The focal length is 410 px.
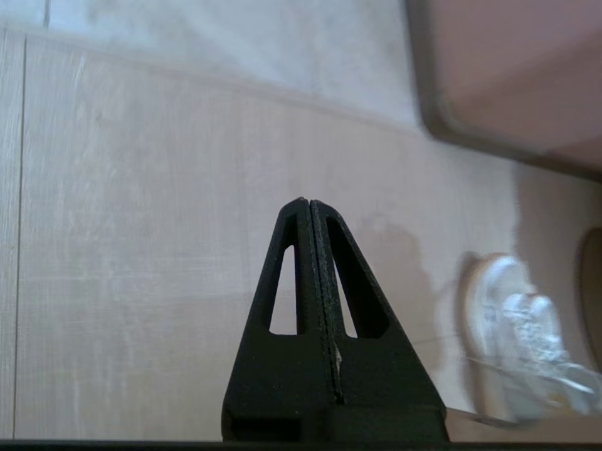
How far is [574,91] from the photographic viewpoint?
0.536 meters

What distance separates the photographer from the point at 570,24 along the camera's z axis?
46.0 cm

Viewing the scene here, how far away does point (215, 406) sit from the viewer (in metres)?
0.286

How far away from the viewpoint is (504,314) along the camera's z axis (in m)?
0.514

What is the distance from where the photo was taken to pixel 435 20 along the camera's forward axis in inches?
22.95

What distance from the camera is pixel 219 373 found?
11.84 inches
